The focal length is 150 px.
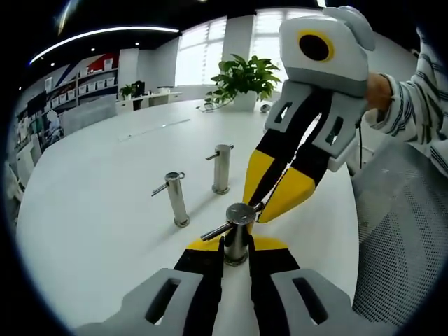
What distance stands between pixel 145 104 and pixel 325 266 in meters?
4.399

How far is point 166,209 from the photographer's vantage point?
0.167 m

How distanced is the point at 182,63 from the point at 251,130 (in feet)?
12.921

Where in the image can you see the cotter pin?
[216, 231]

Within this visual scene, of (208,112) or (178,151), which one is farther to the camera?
(208,112)

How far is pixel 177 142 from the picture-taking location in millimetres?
345

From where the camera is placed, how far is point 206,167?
259 mm

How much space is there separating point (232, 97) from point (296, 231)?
0.799 m

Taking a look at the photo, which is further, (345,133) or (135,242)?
(135,242)

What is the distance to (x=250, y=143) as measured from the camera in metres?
0.375

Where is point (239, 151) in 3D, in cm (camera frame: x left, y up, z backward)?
(-1.3, 4.3, -32.7)

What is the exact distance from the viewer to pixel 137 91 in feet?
7.984

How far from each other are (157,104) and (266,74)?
319.4 cm

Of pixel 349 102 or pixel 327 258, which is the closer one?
pixel 349 102

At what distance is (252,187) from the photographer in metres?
0.109

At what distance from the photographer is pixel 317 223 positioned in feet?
0.550

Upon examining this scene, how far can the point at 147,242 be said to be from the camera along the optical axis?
0.407 ft

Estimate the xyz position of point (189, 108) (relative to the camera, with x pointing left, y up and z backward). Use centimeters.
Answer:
(25.9, 36.0, -78.1)
